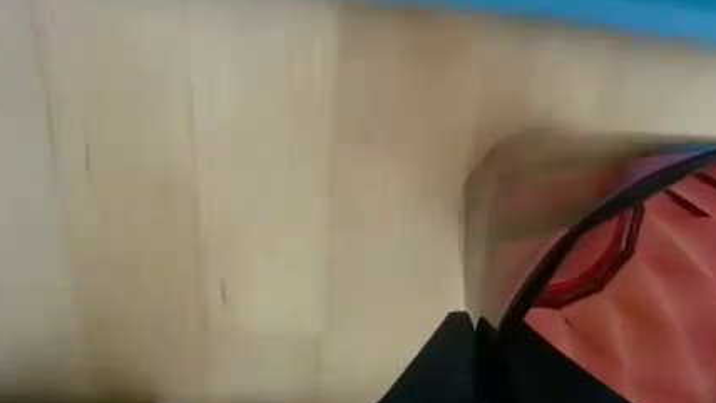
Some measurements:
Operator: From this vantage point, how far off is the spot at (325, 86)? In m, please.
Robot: 0.185 m
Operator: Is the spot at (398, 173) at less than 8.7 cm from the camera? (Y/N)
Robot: N
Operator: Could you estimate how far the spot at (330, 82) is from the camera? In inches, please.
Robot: 7.3 in
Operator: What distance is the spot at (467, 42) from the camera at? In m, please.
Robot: 0.179 m
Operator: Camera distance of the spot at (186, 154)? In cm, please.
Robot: 19.4 cm
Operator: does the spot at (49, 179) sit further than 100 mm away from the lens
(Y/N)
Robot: Y
